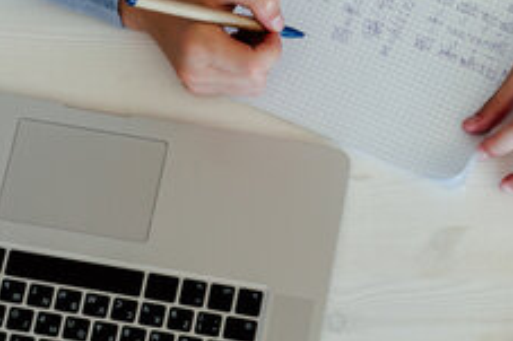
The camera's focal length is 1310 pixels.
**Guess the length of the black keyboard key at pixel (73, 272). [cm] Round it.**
9

